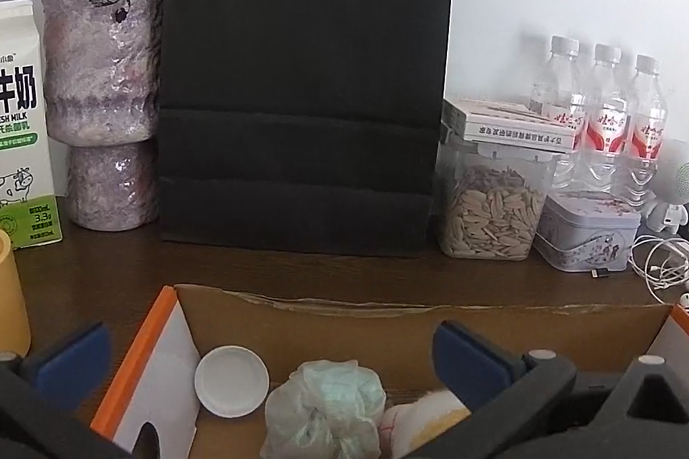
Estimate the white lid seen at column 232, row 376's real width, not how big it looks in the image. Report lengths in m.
0.041m
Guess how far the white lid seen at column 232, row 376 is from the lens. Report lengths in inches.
10.5in
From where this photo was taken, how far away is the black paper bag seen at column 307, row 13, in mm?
411mm
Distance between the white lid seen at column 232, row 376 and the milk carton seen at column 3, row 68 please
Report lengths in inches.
12.7in
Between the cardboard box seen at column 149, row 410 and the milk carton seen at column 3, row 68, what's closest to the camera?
the cardboard box
